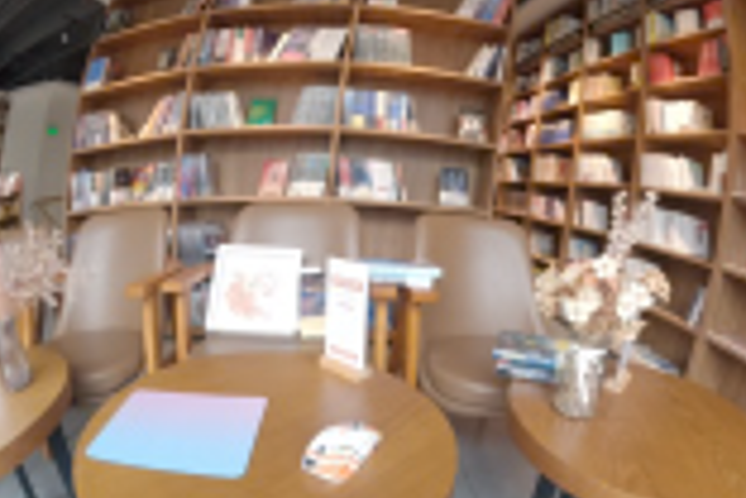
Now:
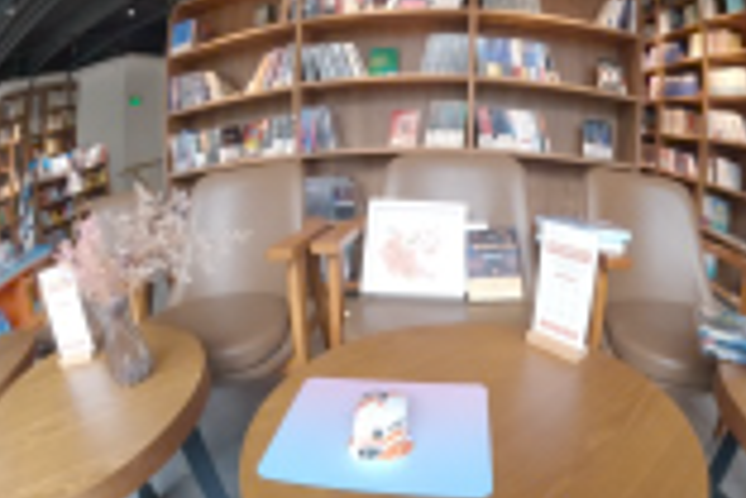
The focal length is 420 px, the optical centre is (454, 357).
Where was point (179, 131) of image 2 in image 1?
[79, 170]
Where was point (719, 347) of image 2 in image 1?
[513, 366]
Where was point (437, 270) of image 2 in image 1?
[273, 310]
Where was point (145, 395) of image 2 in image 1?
[23, 399]
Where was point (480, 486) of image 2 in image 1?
[235, 469]
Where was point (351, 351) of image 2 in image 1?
[175, 372]
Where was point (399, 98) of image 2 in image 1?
[271, 147]
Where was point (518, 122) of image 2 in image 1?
[376, 171]
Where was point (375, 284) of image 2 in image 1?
[218, 323]
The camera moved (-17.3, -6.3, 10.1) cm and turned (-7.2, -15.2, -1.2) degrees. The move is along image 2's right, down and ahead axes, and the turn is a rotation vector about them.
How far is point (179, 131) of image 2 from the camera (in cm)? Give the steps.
In image 1: (79, 170)
Lens distortion: too large to triangulate
Depth ≈ 176.9 cm
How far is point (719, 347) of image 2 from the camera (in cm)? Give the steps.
In image 1: (513, 366)
Lens distortion: too large to triangulate
Depth ≈ 69.6 cm
